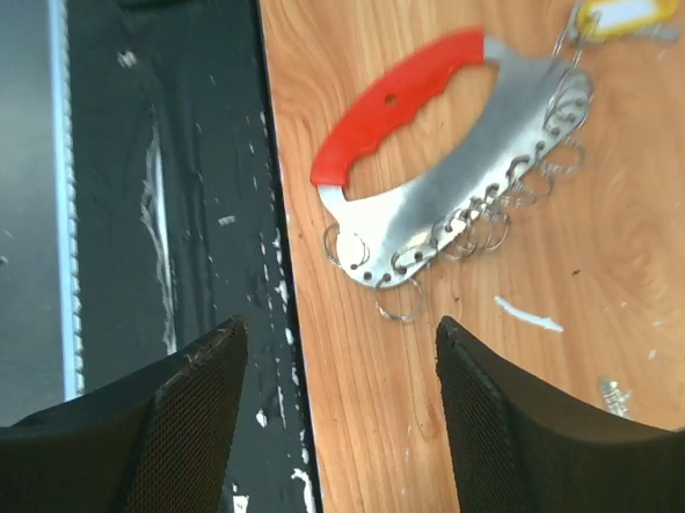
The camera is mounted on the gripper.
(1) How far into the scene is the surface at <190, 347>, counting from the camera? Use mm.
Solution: about 115 millimeters
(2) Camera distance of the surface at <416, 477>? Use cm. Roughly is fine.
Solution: about 23 centimeters
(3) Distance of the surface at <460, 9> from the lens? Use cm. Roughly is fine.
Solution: about 26 centimeters
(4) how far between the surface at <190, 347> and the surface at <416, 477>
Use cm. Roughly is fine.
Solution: about 16 centimeters
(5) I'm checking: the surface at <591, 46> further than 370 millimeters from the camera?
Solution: no
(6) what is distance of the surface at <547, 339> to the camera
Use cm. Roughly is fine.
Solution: about 23 centimeters
